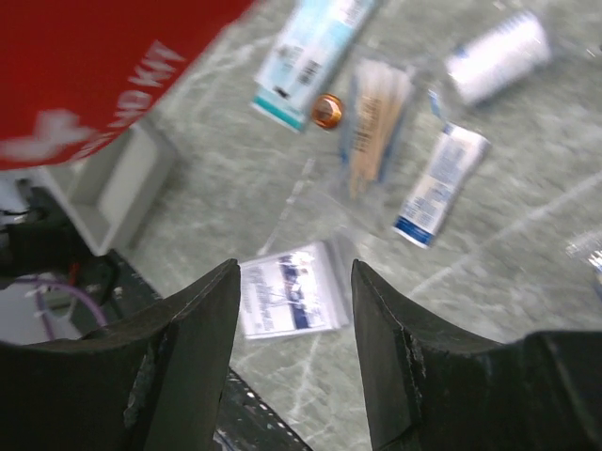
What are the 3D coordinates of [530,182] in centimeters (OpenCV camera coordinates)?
(14.1, -2.6, 23.2)

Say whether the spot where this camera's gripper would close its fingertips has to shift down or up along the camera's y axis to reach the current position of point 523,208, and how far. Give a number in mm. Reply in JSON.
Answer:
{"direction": "up", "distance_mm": 28}

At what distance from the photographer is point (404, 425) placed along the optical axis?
2.66 inches

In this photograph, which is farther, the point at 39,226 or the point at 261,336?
the point at 39,226

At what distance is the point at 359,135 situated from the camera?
11.06 inches

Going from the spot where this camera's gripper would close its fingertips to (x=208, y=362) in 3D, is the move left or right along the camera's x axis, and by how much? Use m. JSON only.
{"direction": "left", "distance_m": 0.023}

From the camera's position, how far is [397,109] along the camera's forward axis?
26.6 cm

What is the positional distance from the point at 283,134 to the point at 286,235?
8.7 cm

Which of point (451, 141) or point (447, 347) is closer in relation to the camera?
point (447, 347)

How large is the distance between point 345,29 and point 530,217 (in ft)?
0.623

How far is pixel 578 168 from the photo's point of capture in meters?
0.221

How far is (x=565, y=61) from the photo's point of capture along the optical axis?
0.222 m

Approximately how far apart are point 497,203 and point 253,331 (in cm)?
21.2

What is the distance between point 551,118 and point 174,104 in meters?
0.332

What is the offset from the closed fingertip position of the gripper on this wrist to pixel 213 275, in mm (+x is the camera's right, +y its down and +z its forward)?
(-27, -1, -24)

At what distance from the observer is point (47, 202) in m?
0.484

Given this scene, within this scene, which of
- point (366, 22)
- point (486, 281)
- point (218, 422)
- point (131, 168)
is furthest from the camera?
point (131, 168)

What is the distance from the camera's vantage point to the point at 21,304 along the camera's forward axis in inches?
20.59

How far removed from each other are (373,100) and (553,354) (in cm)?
26.0

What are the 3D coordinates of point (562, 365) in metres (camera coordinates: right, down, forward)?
(0.022, 0.012, 0.032)

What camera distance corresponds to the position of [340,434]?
0.984 ft

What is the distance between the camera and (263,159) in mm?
328

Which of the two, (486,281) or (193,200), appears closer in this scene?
(486,281)

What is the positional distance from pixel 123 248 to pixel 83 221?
53mm

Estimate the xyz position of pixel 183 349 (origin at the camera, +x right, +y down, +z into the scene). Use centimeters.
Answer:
(-2.8, 2.9, 8.4)

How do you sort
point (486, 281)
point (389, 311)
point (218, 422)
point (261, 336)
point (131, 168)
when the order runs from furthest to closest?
point (131, 168)
point (218, 422)
point (261, 336)
point (486, 281)
point (389, 311)

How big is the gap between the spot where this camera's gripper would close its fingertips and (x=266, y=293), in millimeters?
162
